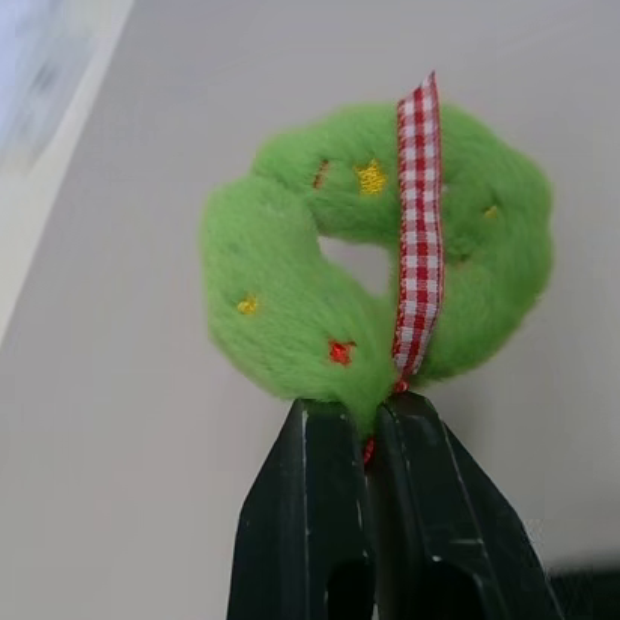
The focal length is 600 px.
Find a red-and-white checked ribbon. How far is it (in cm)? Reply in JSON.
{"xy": [419, 217], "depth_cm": 9.8}
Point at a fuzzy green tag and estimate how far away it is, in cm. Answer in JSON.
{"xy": [276, 291], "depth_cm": 9.7}
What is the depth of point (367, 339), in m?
0.092
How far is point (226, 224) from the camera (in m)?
0.105
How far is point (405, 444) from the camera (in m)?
0.077
